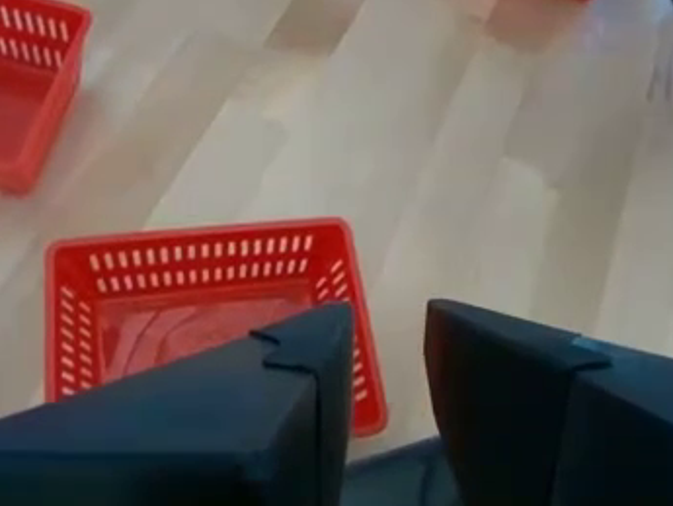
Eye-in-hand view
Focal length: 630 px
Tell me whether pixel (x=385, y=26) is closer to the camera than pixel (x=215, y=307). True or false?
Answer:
False.
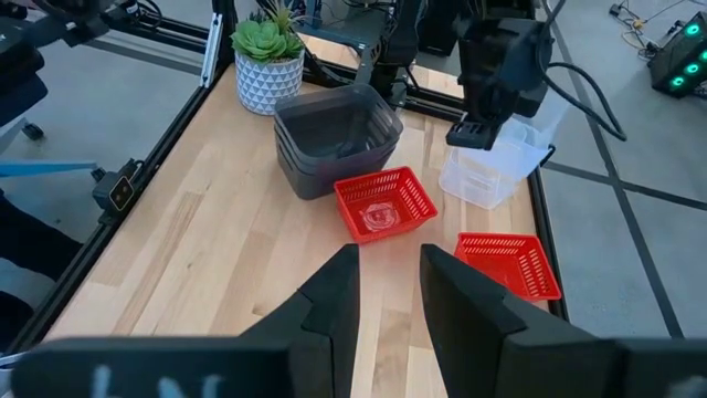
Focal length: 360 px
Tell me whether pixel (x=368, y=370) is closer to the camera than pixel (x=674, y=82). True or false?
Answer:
True.
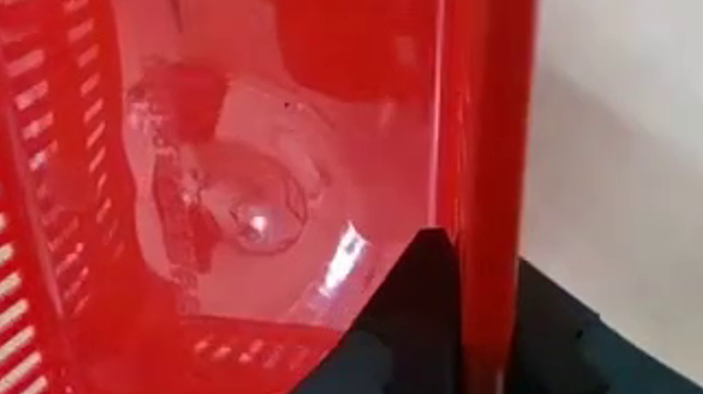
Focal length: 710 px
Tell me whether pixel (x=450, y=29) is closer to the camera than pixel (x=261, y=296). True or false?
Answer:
True.
